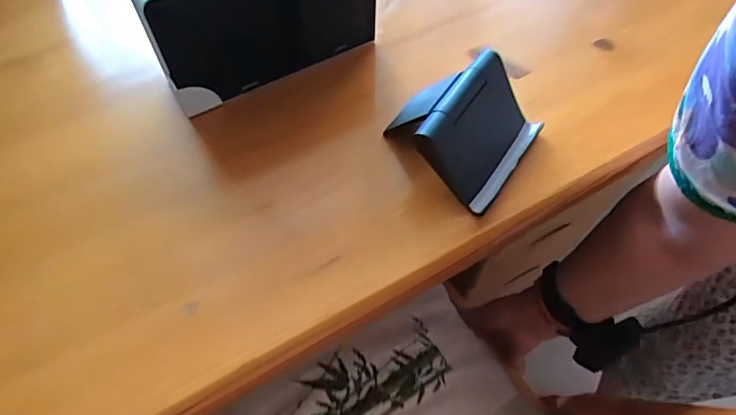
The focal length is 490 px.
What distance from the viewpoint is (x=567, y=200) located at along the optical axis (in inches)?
14.45

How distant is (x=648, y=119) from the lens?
404mm

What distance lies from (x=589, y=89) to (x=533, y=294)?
0.24m

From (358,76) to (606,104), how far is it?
0.699 ft

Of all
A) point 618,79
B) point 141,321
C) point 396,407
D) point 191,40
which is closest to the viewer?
point 141,321

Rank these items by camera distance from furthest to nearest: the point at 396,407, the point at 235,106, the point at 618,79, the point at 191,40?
the point at 396,407, the point at 618,79, the point at 235,106, the point at 191,40

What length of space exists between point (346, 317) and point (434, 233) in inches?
3.34

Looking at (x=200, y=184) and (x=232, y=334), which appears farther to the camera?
(x=200, y=184)

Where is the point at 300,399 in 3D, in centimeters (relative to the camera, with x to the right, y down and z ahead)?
(-6.7, 18.9, 47.9)

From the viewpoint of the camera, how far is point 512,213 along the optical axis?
0.34 m

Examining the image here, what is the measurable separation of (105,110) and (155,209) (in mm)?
111

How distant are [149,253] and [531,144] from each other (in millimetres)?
286

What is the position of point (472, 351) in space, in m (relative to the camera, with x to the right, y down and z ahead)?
(0.115, 0.158, 0.534)

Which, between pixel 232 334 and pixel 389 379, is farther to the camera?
pixel 389 379

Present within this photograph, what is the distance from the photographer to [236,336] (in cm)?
29.6

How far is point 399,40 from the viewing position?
434mm

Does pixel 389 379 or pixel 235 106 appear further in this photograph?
pixel 389 379

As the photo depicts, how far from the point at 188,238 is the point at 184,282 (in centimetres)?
3.3

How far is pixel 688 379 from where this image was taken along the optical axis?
60.5cm

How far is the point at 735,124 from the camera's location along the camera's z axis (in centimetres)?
24.4

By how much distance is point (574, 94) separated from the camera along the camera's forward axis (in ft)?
1.35

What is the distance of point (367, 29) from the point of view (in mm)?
423

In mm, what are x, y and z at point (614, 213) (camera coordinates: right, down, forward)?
(230, 5, 452)
